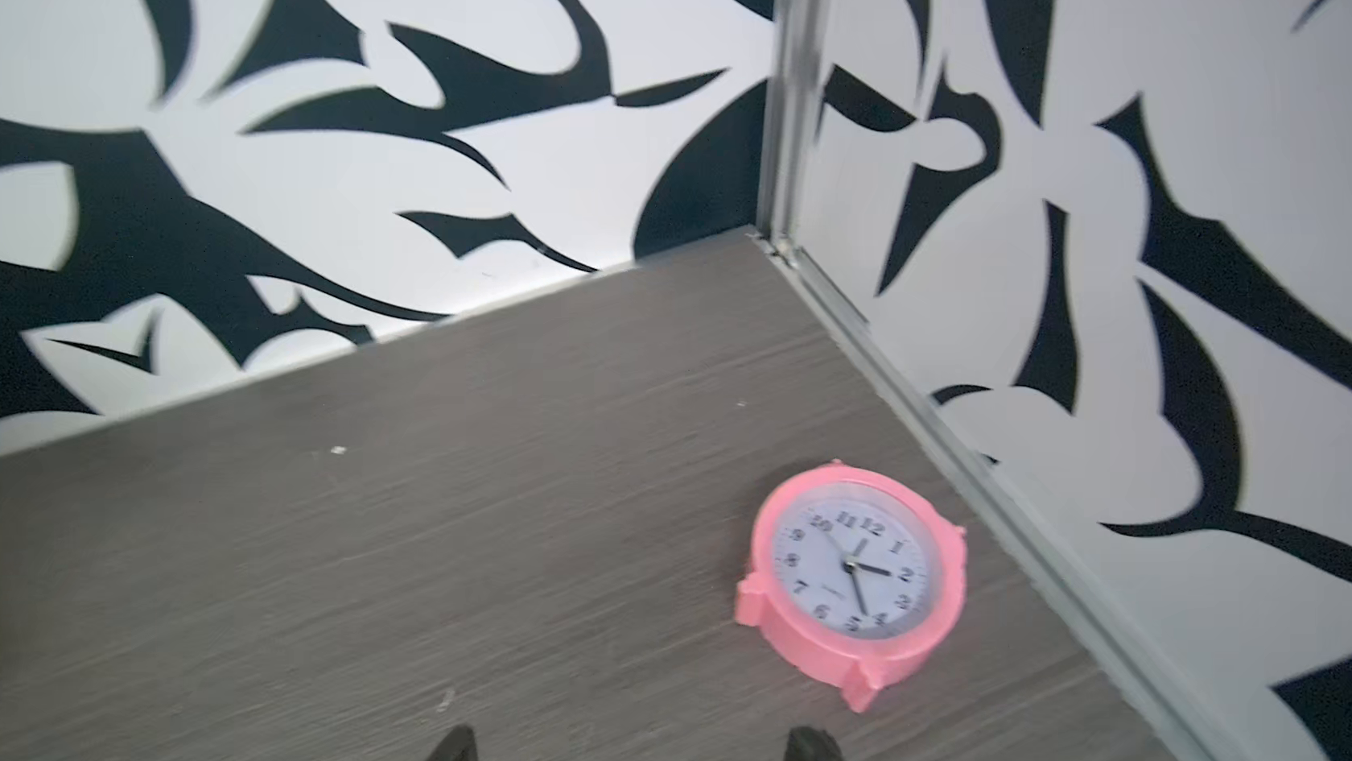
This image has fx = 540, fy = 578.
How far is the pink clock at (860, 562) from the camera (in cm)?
28.0
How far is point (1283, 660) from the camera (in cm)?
26.4
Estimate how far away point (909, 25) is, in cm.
36.8
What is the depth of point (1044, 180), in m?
0.31
